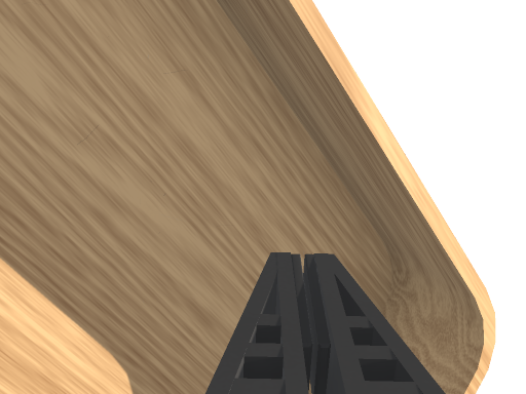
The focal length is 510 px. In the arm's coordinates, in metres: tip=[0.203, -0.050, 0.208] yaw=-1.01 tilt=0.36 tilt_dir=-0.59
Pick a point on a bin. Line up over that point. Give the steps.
Bin: at (200, 194)
Where the gripper would land: (191, 168)
Offset right in the image ≈ 0.004 m
Offset up in the image ≈ -0.012 m
Image right, in the arm's axes = (cos(yaw), sin(yaw)) = (cos(-1.01), sin(-1.01)) = (0.532, -0.847)
Image up, in the arm's axes = (-sin(yaw), cos(yaw)) = (0.847, 0.532)
Move = offset right * image right + offset up * image up = 0.004 * (0.532, -0.847) + (-0.012) * (0.847, 0.532) = (-0.008, -0.010) m
Goal = tip + move = (0.203, -0.050) + (-0.008, -0.010) = (0.195, -0.060) m
Distance to move = sqrt((-0.008)^2 + (-0.010)^2) = 0.013 m
Already lined up (within 0.02 m)? 0.013 < 0.02, so yes
